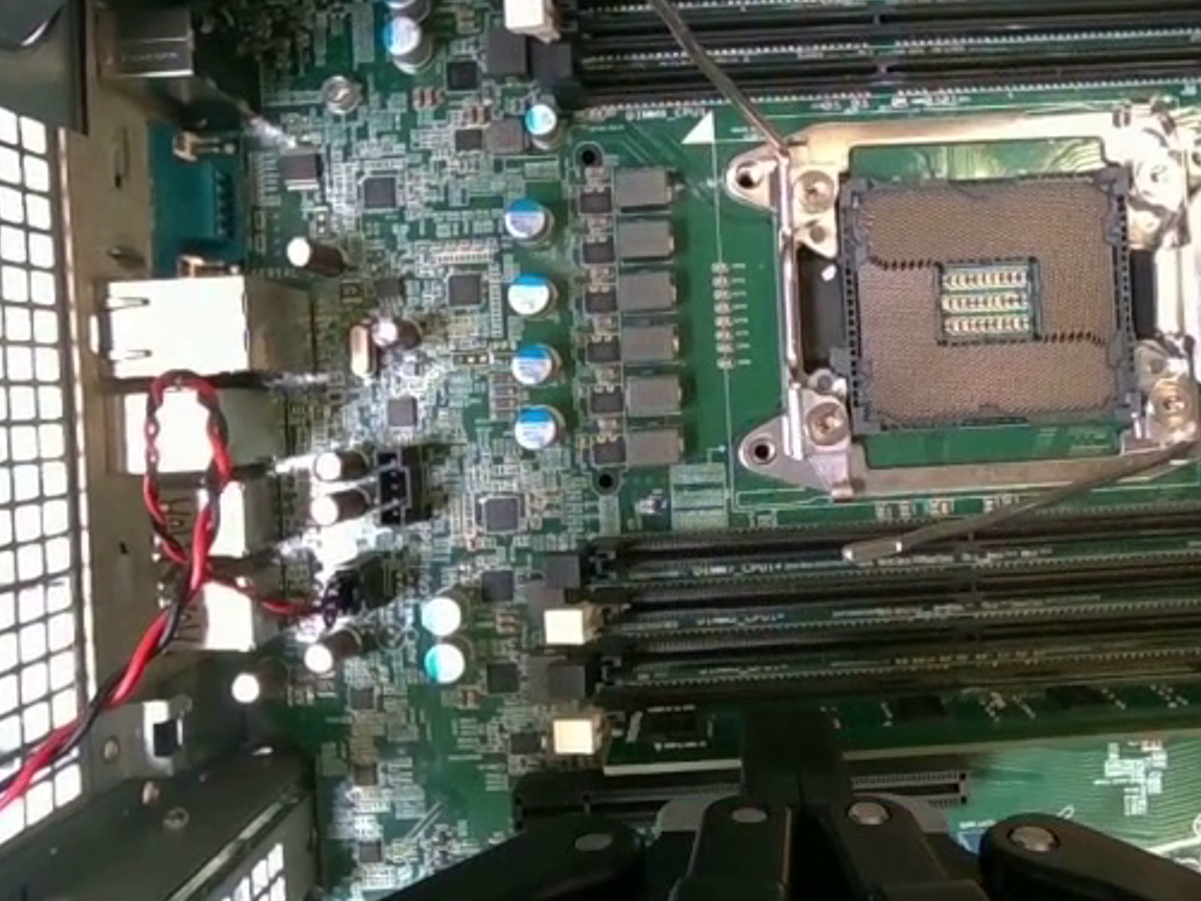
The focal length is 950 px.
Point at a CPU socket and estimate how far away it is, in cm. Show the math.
Position in the image: (1051, 295)
Edge pixels: (981, 116), (1002, 487)
Apparent size = √((1002 - 981)² + (487 - 116)²) = 372 px
Physical size ≈ 7.7 cm
Distance = focal length × physical size / apparent size = 950 × 7.7 / 372 = 19.7 cm
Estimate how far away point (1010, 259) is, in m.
0.193
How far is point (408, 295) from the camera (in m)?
0.194
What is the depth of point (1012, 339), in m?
0.192
